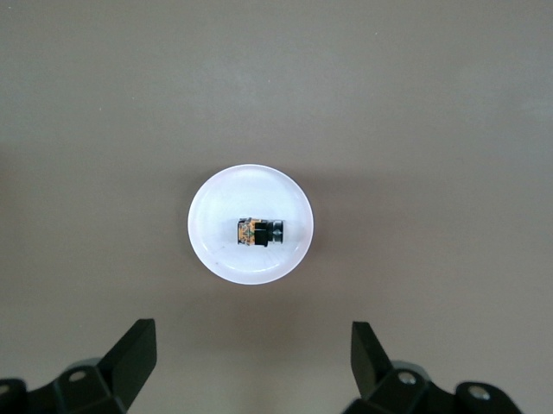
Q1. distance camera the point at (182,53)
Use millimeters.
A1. 455 mm.

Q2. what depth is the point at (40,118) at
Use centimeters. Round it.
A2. 47 cm.

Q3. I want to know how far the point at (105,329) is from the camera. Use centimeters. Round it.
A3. 55 cm.

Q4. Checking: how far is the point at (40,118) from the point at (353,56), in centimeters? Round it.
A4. 45 cm.

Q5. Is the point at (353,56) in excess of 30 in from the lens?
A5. Nope.

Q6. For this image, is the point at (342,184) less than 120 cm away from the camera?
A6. Yep.

